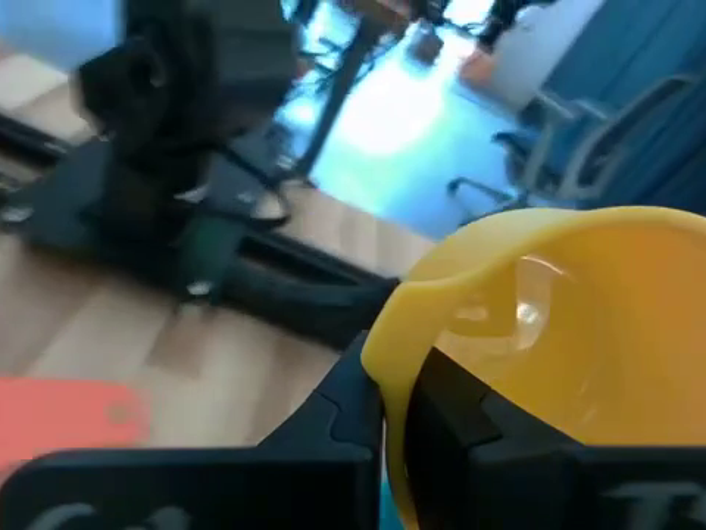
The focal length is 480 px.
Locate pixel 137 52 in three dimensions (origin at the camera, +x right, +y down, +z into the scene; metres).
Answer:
(-0.100, -0.098, 0.217)

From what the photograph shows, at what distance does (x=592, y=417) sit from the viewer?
12.8cm

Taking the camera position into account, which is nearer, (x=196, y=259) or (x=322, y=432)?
(x=322, y=432)

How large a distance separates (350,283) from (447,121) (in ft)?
9.293

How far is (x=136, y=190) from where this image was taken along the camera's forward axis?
266 mm

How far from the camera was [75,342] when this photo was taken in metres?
0.248

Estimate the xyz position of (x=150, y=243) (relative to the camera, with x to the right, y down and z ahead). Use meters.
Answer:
(-0.123, -0.013, 0.286)

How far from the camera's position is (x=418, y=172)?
218.5 cm

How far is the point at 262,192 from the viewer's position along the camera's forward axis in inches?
15.07

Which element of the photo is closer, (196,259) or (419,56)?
(196,259)

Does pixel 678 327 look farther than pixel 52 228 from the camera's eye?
No

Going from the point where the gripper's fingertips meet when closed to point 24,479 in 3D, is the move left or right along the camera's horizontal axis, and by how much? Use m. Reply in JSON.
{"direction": "left", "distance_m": 0.032}

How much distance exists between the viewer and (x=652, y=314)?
0.115 metres

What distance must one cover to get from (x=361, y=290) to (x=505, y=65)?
3255 millimetres

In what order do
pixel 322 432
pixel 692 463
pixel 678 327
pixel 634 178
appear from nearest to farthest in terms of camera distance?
pixel 692 463 → pixel 322 432 → pixel 678 327 → pixel 634 178

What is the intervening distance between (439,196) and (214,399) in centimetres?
192.2

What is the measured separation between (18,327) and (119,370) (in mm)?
55

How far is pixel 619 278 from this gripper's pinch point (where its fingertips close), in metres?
0.061

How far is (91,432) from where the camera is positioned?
0.639 feet

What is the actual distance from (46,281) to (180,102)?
0.135m

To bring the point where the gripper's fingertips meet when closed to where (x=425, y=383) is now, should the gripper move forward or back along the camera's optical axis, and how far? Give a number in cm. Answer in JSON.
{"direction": "back", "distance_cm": 3.1}

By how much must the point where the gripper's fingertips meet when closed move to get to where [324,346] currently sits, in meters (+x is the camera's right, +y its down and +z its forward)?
(-0.027, 0.035, 0.215)

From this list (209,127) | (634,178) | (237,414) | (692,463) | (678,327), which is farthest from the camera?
(634,178)

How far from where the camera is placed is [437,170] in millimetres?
2304

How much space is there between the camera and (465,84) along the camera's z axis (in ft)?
10.727

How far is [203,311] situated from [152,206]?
2.84 inches

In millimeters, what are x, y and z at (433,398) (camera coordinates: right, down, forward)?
(12, 20, 73)
